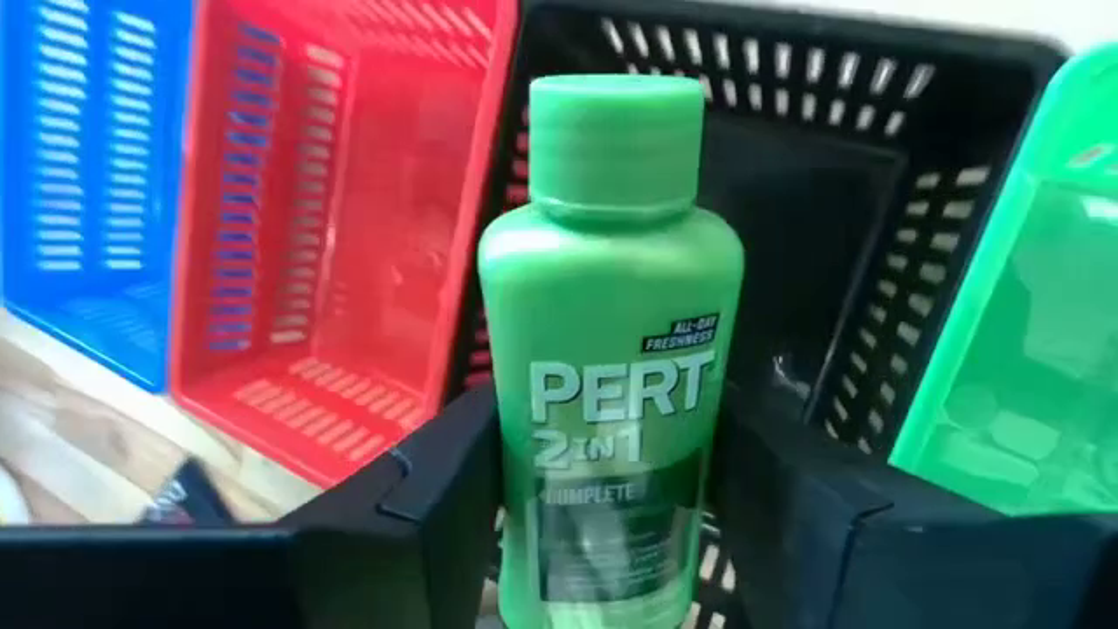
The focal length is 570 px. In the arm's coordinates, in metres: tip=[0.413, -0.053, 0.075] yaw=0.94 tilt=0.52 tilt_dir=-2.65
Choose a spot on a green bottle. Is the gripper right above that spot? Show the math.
Green bottle: at (608, 332)
Where the gripper would land: (610, 409)
Gap right in the picture ≈ 0.011 m
Gap up in the picture ≈ 0.020 m
Picture right, in the arm's axes = (cos(yaw), sin(yaw)) = (cos(0.94), sin(0.94)) = (0.590, 0.808)
Picture up, in the arm's axes = (-sin(yaw), cos(yaw)) = (-0.808, 0.590)
Move = gap right × picture right + gap up × picture up = 0.011 × (0.590, 0.808) + 0.020 × (-0.808, 0.590) = (-0.010, 0.021) m
Target = tip + move = (0.413, -0.053) + (-0.010, 0.021) = (0.403, -0.032) m
Length of the move = √((-0.010)² + 0.021²) = 0.023 m
Lined up (within 0.02 m)? 0.023 ≥ 0.02, so no
